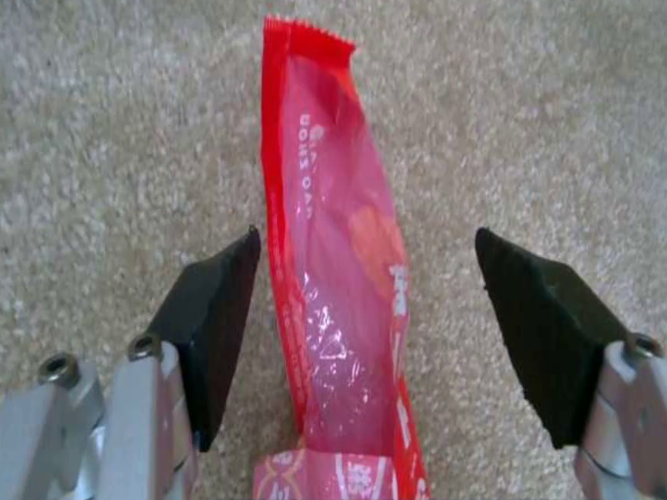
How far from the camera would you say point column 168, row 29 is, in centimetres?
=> Approx. 16.2 cm
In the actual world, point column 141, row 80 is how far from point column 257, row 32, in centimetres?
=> Approx. 5.4 cm
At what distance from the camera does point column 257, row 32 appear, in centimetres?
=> Approx. 17.7 cm
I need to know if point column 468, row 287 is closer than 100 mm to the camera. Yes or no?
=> No
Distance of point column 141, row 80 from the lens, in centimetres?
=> Approx. 15.5 cm
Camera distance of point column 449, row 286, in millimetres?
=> Approx. 188 mm
